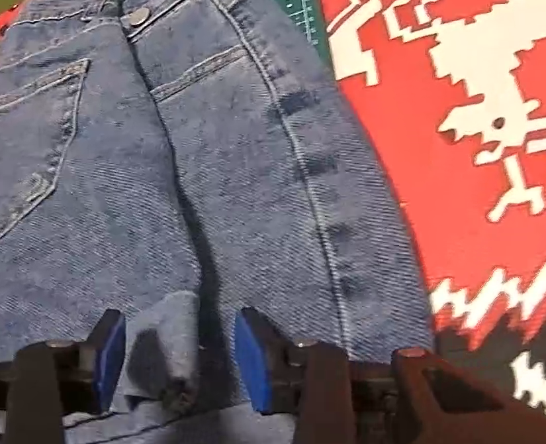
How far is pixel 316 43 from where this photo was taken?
0.239 metres

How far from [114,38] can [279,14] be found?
0.113 metres

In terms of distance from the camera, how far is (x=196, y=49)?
25.7 centimetres

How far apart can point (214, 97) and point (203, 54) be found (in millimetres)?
37

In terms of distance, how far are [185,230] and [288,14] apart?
0.144 meters

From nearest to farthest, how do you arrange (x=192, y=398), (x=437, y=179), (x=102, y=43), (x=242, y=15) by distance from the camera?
(x=192, y=398) → (x=437, y=179) → (x=242, y=15) → (x=102, y=43)

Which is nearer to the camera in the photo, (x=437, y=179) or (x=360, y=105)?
(x=437, y=179)

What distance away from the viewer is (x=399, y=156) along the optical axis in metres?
0.191

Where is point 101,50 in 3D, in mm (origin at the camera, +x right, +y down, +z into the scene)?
(-106, -110, 285)

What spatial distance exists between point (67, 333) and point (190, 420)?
7.5cm

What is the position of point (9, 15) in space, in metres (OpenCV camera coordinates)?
(-0.307, -0.249, 0.489)

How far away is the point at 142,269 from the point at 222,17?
157 millimetres

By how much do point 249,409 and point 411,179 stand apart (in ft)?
0.335

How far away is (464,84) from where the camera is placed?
19.4 cm

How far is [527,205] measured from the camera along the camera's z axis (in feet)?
0.521

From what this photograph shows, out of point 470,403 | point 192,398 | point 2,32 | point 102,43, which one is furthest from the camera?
point 2,32

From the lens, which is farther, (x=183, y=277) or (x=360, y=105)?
(x=360, y=105)

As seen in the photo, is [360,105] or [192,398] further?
[360,105]

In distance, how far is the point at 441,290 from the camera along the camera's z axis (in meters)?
0.159

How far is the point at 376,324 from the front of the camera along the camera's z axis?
0.153 m

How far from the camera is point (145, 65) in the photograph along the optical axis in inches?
10.50

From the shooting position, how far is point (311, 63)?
8.66 inches

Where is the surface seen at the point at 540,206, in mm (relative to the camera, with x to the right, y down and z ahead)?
(96, -4, 156)
